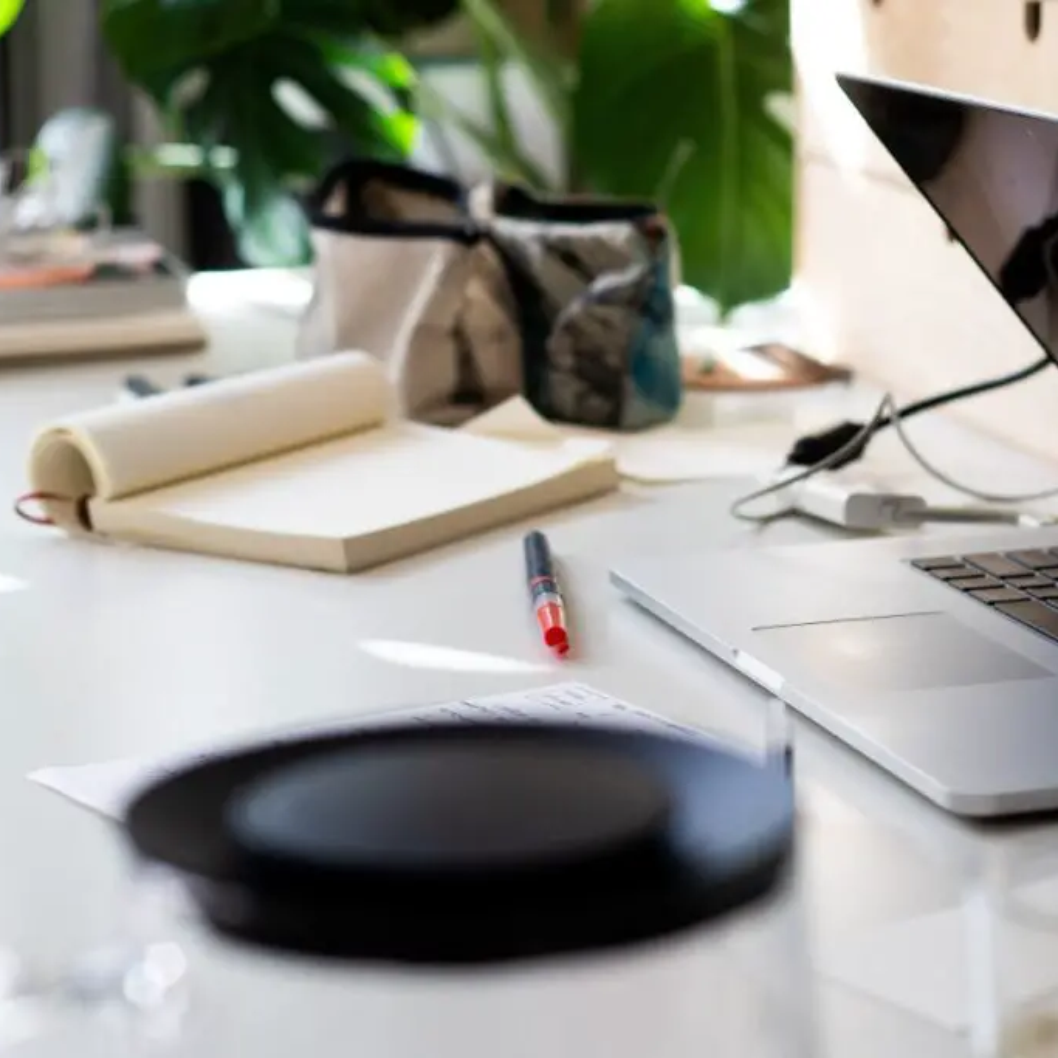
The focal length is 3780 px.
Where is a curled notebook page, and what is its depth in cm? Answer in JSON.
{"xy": [206, 428], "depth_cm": 143.2}
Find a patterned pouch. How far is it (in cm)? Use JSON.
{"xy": [496, 295], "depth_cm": 154.9}
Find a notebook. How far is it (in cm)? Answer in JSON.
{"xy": [301, 471], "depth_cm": 143.9}
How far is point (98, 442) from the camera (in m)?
1.400
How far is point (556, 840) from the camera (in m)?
0.878
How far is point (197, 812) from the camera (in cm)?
89.9
